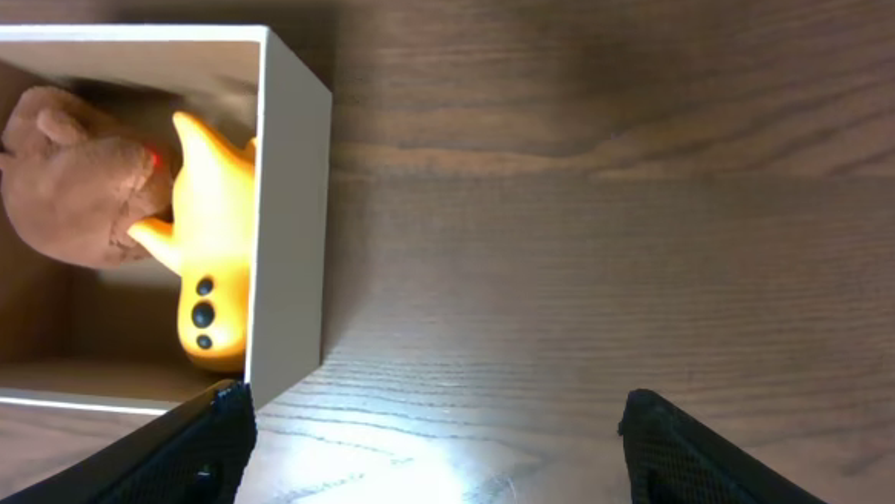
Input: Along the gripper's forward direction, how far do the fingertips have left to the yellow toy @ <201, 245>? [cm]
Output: 17.5 centimetres
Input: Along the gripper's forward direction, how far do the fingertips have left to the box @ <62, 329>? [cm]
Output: 21.1 centimetres
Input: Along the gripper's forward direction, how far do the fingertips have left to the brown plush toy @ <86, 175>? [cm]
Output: 17.9 centimetres
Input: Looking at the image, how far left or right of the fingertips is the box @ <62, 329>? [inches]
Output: Left 10.2 inches
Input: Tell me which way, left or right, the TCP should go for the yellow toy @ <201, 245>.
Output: Left
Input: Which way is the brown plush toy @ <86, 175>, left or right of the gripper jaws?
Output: Left
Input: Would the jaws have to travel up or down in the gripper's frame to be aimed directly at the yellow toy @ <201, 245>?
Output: Down
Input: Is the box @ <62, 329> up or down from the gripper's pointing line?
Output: Down
